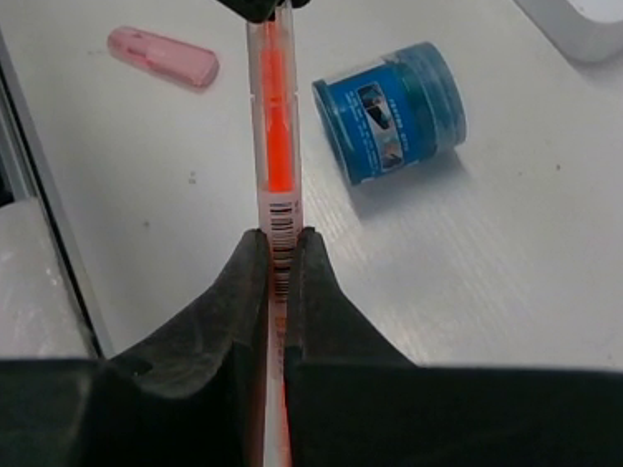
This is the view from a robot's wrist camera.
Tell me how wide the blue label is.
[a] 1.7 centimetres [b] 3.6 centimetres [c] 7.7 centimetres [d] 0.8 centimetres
[b] 3.6 centimetres
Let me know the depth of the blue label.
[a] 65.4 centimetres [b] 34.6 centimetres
[b] 34.6 centimetres
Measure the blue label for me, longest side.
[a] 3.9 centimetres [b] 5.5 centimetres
[b] 5.5 centimetres
